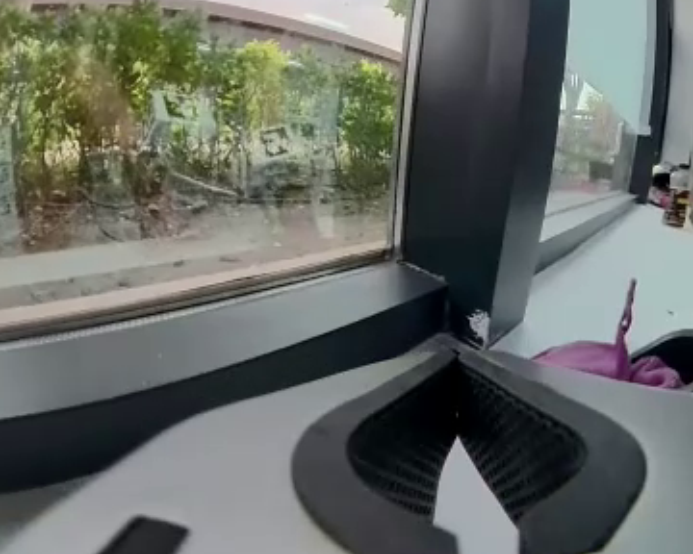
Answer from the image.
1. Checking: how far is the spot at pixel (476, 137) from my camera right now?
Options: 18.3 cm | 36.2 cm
18.3 cm
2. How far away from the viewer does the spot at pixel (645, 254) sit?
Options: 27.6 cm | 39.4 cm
39.4 cm
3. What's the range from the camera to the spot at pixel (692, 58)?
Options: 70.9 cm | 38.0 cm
70.9 cm
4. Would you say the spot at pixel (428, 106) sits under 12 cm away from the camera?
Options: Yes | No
No
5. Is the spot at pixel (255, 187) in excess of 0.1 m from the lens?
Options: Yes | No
Yes
